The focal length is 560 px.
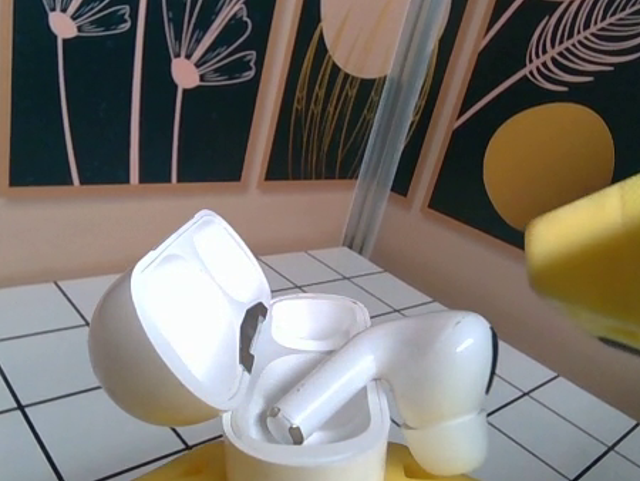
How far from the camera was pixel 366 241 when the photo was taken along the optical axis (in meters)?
0.995

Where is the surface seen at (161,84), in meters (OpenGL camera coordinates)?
(-0.181, 0.177, -0.642)

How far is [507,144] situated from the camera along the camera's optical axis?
827 millimetres

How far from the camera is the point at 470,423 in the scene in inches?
2.94

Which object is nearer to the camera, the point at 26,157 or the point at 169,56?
the point at 26,157

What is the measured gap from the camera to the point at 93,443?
419mm

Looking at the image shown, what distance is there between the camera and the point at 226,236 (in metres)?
0.107

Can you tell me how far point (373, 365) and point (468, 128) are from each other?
0.838 metres

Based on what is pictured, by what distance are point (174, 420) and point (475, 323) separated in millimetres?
41

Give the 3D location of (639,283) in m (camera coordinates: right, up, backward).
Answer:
(0.061, -0.009, -0.112)

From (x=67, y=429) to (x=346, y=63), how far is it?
625 millimetres

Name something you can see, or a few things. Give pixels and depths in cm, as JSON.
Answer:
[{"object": "charging case", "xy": [299, 480], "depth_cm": 6.2}]

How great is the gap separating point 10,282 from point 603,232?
2.074 feet

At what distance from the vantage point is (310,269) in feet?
2.781

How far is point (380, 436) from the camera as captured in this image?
0.223 ft

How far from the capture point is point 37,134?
0.565 m

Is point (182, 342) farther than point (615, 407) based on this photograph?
No

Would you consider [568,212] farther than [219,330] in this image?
Yes
